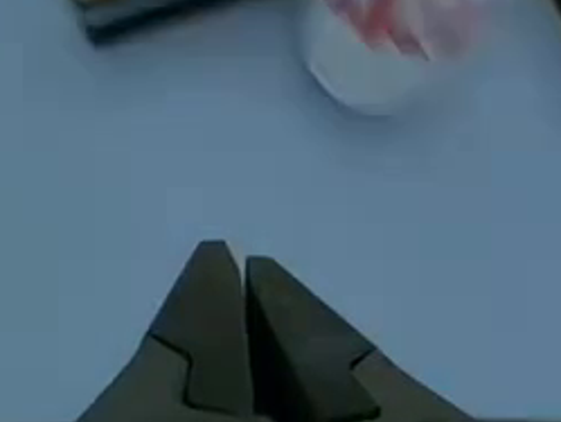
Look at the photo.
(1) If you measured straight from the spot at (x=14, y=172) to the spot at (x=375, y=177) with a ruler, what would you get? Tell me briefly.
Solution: Around 15.3cm.
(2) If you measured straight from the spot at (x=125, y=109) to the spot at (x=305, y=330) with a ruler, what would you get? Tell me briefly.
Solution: Around 25.0cm.
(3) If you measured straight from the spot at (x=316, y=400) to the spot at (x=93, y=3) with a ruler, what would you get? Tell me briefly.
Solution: Around 25.4cm.
